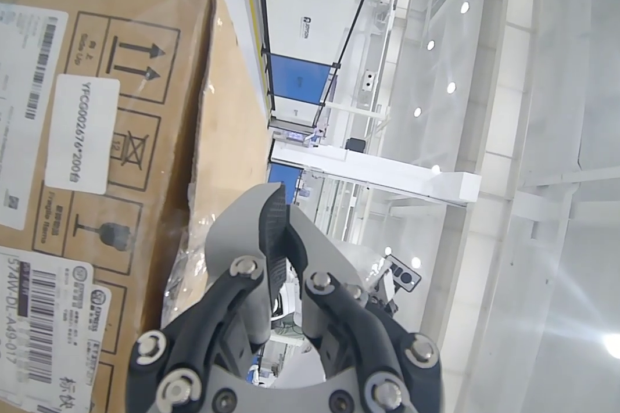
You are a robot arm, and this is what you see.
**Question:** The box — depth (centimetres)? Reply in plain English.
**Answer:** Roughly 11.3 cm from the viewpoint.

**Question:** If you measured the white label located at x=84, y=110 with a tape, what would you get along its longest side (centimetres)? Reply in plain English.
**Answer:** Looks like 4.8 cm.

